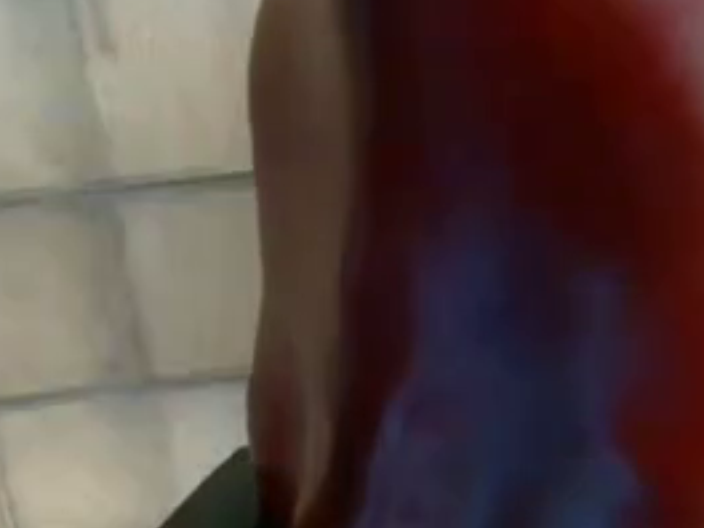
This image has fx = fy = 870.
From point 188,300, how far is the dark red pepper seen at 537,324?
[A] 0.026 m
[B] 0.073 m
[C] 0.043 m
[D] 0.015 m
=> [B] 0.073 m
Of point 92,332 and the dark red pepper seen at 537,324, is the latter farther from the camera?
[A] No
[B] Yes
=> [A] No
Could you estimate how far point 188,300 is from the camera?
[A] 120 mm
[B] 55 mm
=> [A] 120 mm
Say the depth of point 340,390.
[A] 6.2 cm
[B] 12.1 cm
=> [A] 6.2 cm
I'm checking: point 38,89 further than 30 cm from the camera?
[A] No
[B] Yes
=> [A] No
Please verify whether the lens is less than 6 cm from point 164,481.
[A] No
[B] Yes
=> [A] No
